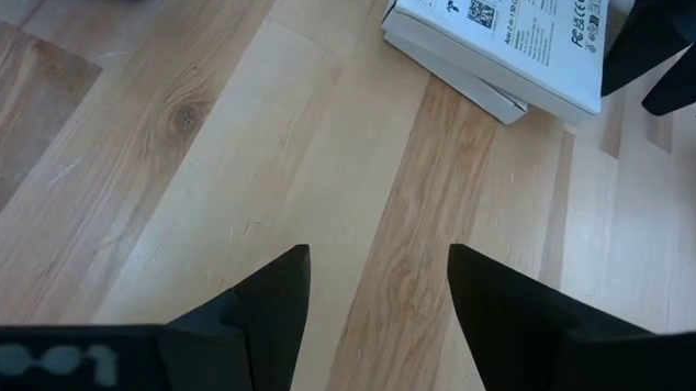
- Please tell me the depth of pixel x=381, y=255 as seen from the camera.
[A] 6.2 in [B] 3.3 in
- [A] 6.2 in
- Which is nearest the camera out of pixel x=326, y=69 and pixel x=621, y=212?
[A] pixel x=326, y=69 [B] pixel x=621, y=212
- [A] pixel x=326, y=69
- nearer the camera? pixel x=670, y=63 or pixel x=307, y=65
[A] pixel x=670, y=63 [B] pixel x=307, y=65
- [B] pixel x=307, y=65
